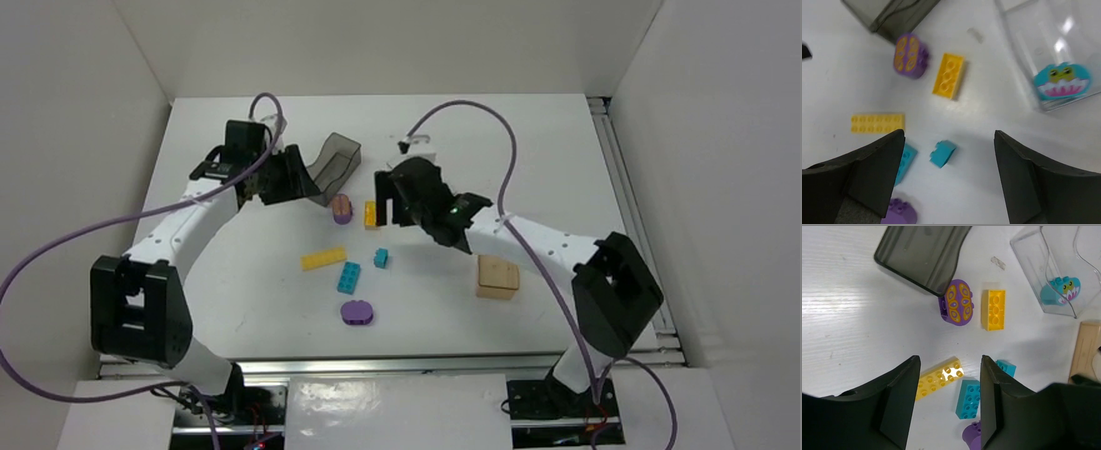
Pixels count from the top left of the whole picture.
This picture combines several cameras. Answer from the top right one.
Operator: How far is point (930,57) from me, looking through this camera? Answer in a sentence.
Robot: Point (930,57) sits 292 millimetres from the camera.
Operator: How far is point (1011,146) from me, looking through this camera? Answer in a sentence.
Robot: Point (1011,146) sits 106 millimetres from the camera.
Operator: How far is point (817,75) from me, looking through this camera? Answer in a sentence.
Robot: Point (817,75) sits 340 millimetres from the camera.
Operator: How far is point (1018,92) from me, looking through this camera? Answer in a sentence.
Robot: Point (1018,92) sits 260 millimetres from the camera.
